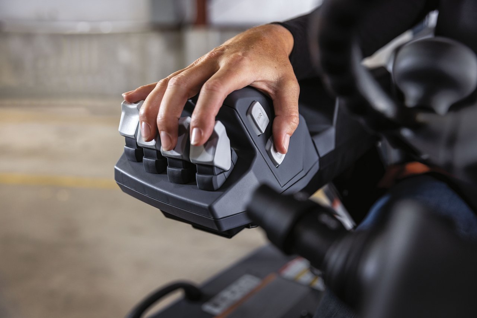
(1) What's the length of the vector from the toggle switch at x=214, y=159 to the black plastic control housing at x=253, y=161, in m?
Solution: Straight line: 0.052 metres.
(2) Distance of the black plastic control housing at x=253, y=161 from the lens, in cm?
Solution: I'd estimate 60.9 centimetres.
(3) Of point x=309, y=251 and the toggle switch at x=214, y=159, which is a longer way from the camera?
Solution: The toggle switch at x=214, y=159 is the more distant one.
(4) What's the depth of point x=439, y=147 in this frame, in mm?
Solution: Looks like 617 millimetres.
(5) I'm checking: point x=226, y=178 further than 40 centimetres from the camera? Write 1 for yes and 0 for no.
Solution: 1
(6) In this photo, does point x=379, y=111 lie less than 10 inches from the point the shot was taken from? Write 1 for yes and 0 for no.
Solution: 0
